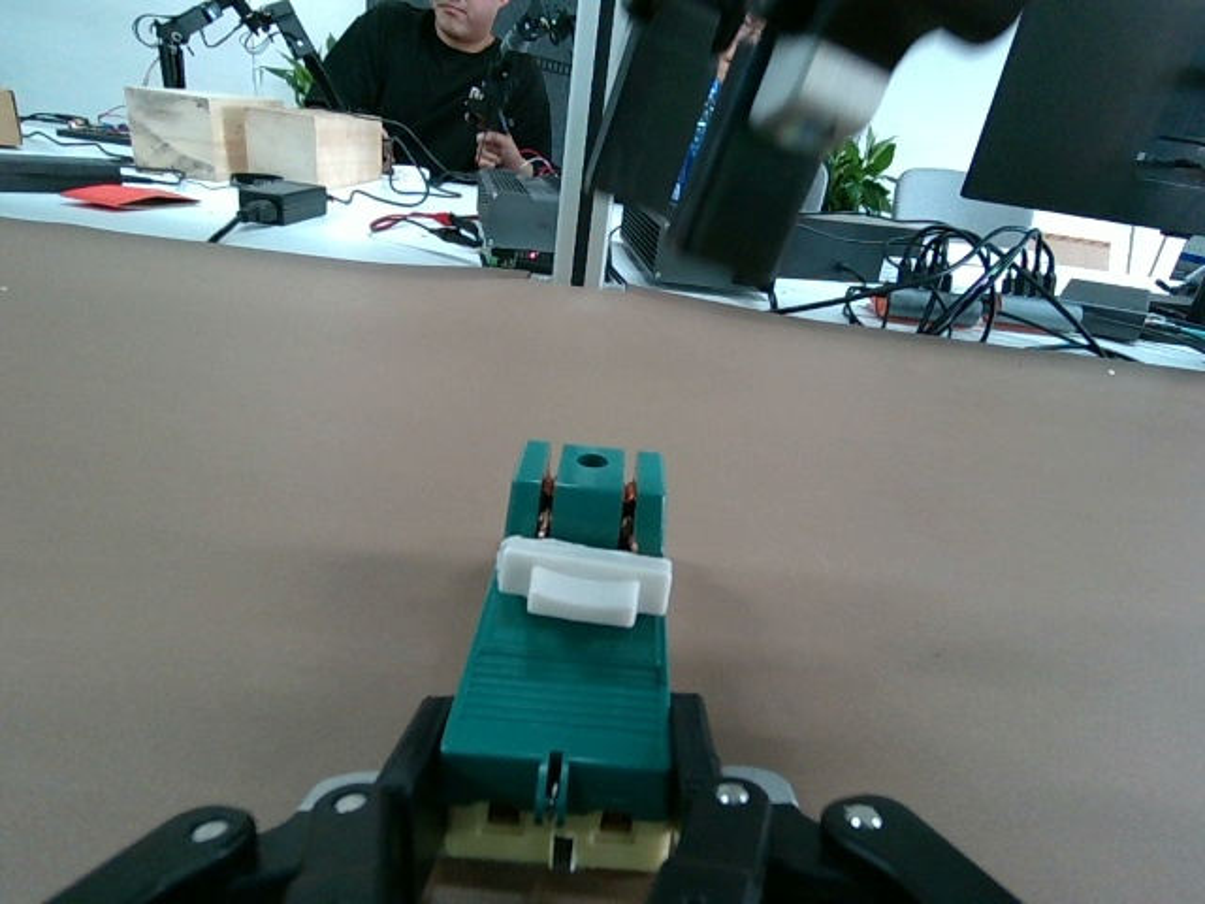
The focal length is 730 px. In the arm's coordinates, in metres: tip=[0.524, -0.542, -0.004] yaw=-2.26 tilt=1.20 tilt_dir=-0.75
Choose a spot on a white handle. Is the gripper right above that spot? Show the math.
White handle: at (580, 582)
Where the gripper would land: (562, 736)
Offset right in the picture ≈ 0.000 m
Offset up in the picture ≈ 0.005 m
Picture right, in the arm's axes = (cos(yaw), sin(yaw)) = (cos(-2.26), sin(-2.26)) = (-0.636, -0.772)
Picture up, in the arm's axes = (-sin(yaw), cos(yaw)) = (0.772, -0.636)
Move = offset right * picture right + offset up * picture up = 0.000 * (-0.636, -0.772) + 0.005 * (0.772, -0.636) = (0.004, -0.003) m
Goal = tip + move = (0.524, -0.542) + (0.004, -0.003) = (0.528, -0.545) m
Length of the move = sqrt(0.004^2 + (-0.003)^2) = 0.005 m
Lined up (within 0.02 m)? 0.005 < 0.02, so yes
